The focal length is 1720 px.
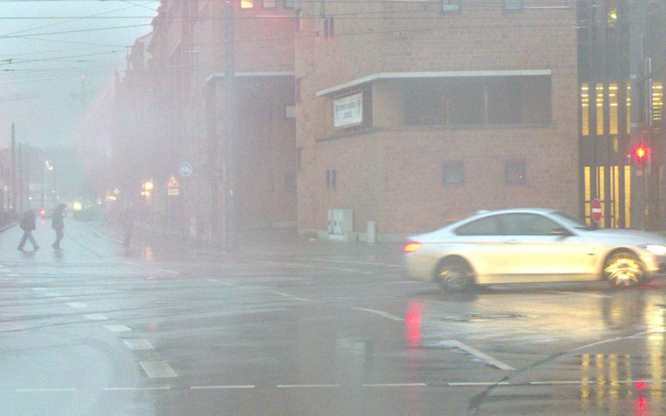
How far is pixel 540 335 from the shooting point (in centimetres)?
2789

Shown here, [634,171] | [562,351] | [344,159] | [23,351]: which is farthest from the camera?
[344,159]

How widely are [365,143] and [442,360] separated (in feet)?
144

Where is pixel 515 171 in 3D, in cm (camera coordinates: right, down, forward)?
(706, -142, 6633)

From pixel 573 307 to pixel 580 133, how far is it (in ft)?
128

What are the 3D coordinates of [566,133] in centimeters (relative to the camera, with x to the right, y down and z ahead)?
(902, -284, 6614)

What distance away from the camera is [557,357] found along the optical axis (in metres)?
27.7

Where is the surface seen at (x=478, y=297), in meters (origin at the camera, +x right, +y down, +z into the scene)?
(2.41, 1.46, 28.30)

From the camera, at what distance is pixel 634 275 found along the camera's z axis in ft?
90.1

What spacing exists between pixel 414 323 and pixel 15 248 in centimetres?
3139

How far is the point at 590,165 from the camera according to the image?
6609 cm

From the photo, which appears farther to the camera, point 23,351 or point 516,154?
point 516,154

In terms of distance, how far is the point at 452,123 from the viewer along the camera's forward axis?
78.0m

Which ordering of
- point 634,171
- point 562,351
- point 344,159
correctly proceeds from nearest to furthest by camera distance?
1. point 562,351
2. point 634,171
3. point 344,159

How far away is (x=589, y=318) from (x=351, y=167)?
1857 inches

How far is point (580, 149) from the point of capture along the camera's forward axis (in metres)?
66.1

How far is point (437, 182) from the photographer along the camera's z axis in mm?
66669

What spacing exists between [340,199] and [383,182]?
840cm

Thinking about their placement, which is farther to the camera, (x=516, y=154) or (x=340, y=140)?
(x=340, y=140)

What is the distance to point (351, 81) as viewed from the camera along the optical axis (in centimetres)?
7457

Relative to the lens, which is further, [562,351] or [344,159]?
[344,159]

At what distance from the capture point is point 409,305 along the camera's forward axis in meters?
28.7

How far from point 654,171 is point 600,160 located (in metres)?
8.74
